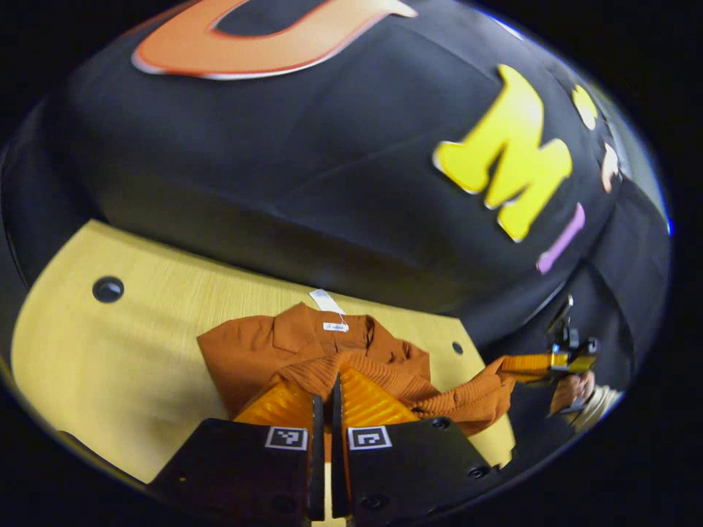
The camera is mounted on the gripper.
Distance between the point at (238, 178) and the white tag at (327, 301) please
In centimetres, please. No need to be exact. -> About 32 centimetres
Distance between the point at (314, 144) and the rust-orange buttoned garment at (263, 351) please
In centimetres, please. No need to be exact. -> About 31 centimetres
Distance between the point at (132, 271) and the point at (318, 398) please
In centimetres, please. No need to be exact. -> About 38 centimetres
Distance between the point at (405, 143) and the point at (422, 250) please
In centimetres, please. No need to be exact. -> About 21 centimetres
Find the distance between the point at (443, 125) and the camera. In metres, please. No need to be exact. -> About 0.21 metres
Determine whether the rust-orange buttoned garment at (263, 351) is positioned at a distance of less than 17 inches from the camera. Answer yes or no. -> Yes
